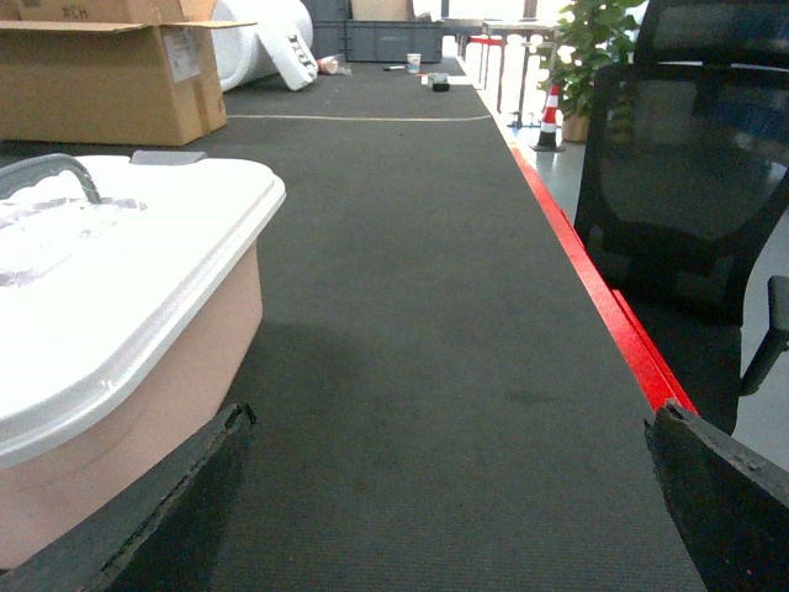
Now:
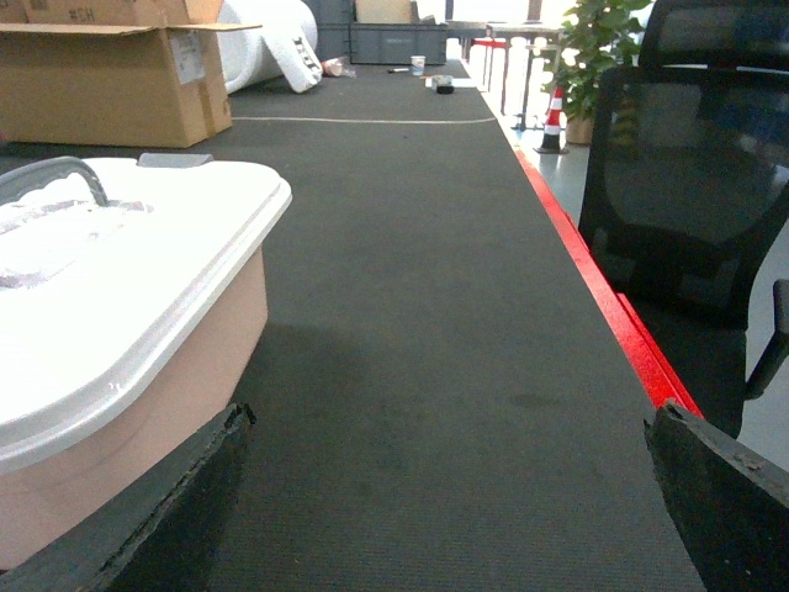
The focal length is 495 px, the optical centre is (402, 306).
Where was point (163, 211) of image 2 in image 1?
[156, 209]
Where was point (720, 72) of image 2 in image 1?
[715, 69]
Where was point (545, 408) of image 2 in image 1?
[540, 405]
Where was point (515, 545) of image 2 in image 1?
[510, 541]
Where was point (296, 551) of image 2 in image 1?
[291, 549]
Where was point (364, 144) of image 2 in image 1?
[359, 142]
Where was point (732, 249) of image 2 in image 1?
[728, 246]
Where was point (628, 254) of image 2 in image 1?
[623, 251]
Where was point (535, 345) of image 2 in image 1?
[530, 342]
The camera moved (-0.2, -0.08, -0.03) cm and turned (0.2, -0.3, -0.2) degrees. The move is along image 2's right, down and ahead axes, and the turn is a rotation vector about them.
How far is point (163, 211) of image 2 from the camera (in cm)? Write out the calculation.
In image 1: (156, 209)
Lens distortion: small
Corrected for the turn = (156, 209) rotated by (-0.2, 0.3, 0.2) degrees = (160, 210)
Disparity in x = 160 - 163 = -3 px, too small to triangulate
Depth ≈ 35.5 cm
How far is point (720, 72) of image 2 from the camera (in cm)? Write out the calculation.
In image 1: (715, 69)
Lens distortion: small
Corrected for the turn = (715, 69) rotated by (-0.2, 0.3, 0.2) degrees = (719, 71)
Disparity in x = 719 - 720 = -1 px, too small to triangulate
Depth ≈ 105.6 cm
